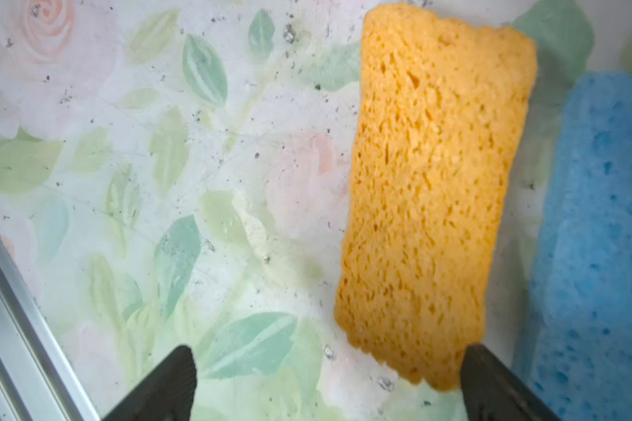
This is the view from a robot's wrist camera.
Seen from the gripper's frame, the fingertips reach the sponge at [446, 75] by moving 40 mm to the right, 67 mm up and 49 mm forward.
